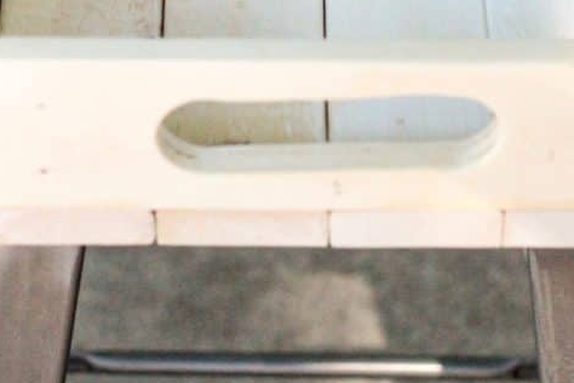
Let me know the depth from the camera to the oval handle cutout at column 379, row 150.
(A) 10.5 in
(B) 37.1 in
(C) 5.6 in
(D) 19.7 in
B

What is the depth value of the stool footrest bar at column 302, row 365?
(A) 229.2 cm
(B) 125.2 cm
B

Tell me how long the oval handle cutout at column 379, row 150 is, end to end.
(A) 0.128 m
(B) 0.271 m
A

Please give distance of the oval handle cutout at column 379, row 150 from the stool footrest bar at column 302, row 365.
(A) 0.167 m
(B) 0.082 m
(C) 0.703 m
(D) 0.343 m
D

